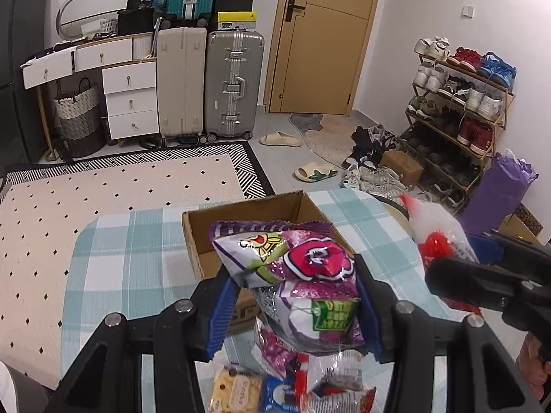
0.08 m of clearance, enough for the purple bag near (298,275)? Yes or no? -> yes
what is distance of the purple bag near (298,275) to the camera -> about 0.094 m
